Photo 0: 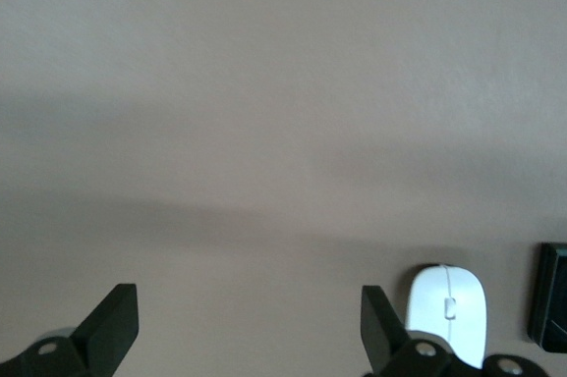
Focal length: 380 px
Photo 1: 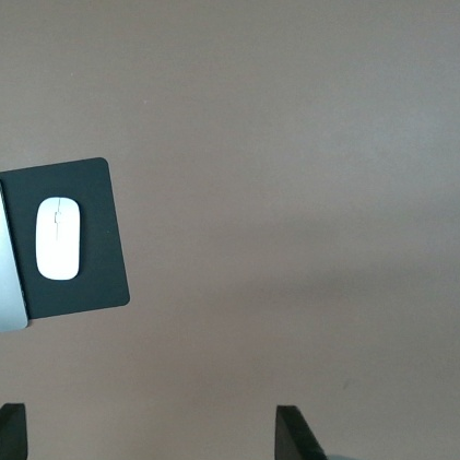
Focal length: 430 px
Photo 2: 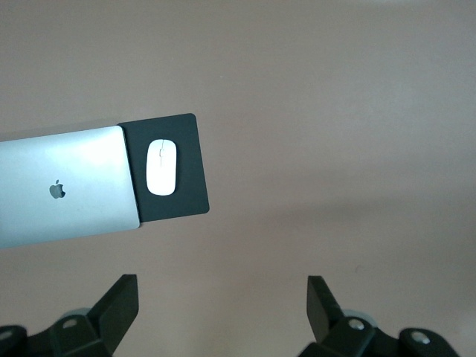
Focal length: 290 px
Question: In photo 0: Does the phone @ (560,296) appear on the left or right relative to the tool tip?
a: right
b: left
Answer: a

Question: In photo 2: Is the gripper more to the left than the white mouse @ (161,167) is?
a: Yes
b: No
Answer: b

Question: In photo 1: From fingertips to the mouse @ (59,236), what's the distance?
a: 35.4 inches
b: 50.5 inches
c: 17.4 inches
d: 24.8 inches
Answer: c

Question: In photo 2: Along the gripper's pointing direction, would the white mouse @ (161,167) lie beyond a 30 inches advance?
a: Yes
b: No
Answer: b

